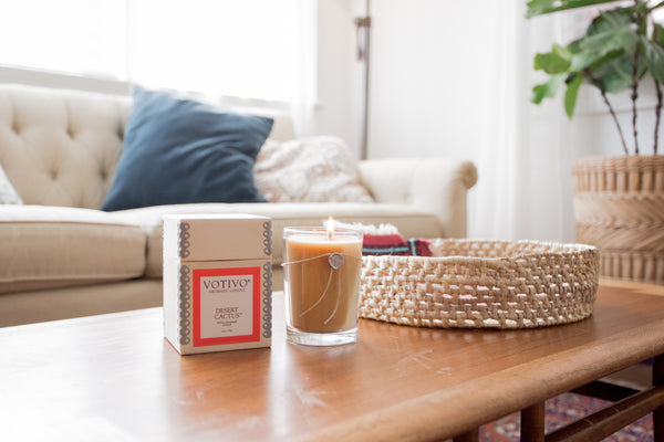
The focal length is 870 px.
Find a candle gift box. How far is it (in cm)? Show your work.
Location: (217, 282)
Edges: (217, 350), (218, 214)
Span in the image = sqrt((218 - 217)**2 + (350 - 214)**2) = 136 px
Physical span ~ 12.3 cm
Depth = focal length * physical span / span in the image = 870 * 12.3 / 136 = 78.7 cm
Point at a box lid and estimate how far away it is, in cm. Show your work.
Location: (217, 237)
Edges: (164, 237), (271, 237)
Span in the image = 271 - 164 = 107 px
Physical span ~ 9.7 cm
Depth = focal length * physical span / span in the image = 870 * 9.7 / 107 = 78.9 cm
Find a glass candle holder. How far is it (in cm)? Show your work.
Location: (322, 284)
Edges: (321, 345), (322, 228)
Span in the image = sqrt((322 - 321)**2 + (345 - 228)**2) = 117 px
Physical span ~ 10.9 cm
Depth = focal length * physical span / span in the image = 870 * 10.9 / 117 = 81.1 cm
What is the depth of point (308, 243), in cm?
80.6
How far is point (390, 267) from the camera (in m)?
0.91
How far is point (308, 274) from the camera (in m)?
0.81
